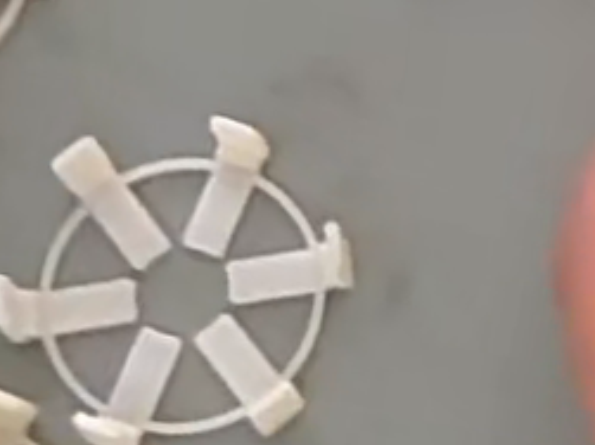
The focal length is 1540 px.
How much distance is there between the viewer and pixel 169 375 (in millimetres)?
281

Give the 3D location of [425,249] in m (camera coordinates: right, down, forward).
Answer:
(0.024, 0.005, 0.288)

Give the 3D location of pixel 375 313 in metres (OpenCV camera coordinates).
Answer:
(0.014, 0.017, 0.282)

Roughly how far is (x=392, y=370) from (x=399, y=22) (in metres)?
0.071

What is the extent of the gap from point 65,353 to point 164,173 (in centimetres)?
3.7

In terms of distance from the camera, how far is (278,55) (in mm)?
303

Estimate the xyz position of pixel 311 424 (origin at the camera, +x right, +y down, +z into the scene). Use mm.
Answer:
(3, 36, 279)

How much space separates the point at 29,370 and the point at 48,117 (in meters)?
0.049

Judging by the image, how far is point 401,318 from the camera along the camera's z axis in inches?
11.09

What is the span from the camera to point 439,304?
282mm

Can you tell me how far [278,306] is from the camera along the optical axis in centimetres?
28.3

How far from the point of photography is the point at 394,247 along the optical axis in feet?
0.943

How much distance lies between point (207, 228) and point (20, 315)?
0.119 ft

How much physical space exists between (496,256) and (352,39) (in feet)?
0.174

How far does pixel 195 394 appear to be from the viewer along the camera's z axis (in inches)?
11.00

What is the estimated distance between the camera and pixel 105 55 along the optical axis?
0.305 m

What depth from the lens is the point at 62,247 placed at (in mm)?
290

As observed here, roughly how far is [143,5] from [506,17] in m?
0.072
